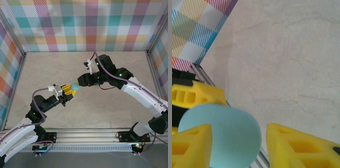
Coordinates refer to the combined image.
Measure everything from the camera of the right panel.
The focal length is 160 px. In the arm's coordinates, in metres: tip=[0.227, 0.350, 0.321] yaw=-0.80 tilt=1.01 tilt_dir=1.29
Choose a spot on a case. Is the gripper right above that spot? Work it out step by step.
Case: pixel (226, 136)
Spot straight below the gripper: (258, 131)
Offset right in the image ≈ -0.014 m
Offset up in the image ≈ -0.003 m
Image right, in the arm's axes = (cos(yaw), sin(yaw)) = (cos(-0.80), sin(-0.80)) = (0.697, -0.717)
Image up, in the arm's axes = (-sin(yaw), cos(yaw)) = (0.717, 0.697)
Move = offset right × image right + offset up × image up = -0.014 × (0.697, -0.717) + (-0.003) × (0.717, 0.697) = (-0.012, 0.008) m
Target = tip + move = (0.227, 0.350) + (-0.012, 0.008) = (0.215, 0.358) m
Distance to move = √((-0.012)² + 0.008²) = 0.014 m
Lined up (within 0.02 m)? 0.014 < 0.02, so yes
